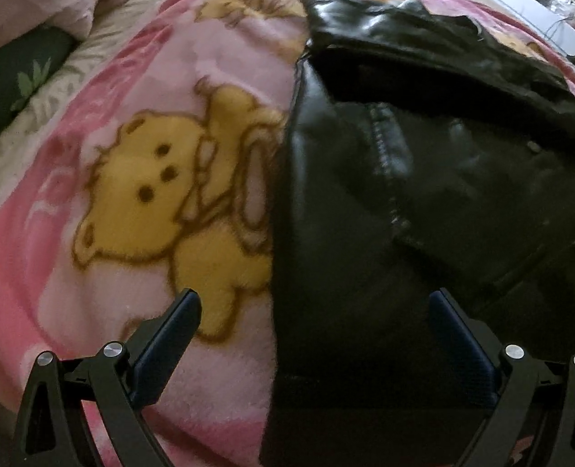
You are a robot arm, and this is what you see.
1. How far does the point at 180,438 lie from the point of view of this shot? Use inches. Round it. Say it as you would aloud.
Four inches
2. the point at 203,178 or the point at 424,37 nearer to camera
The point at 203,178
3. Would you say the point at 310,169 is behind the point at 145,5, depth-wise, from the camera's view? Reply YES or NO.
NO
4. So how far away from us is the point at 477,169 in this picture? Use inches. Round it. Say it as you would aloud.
Six inches
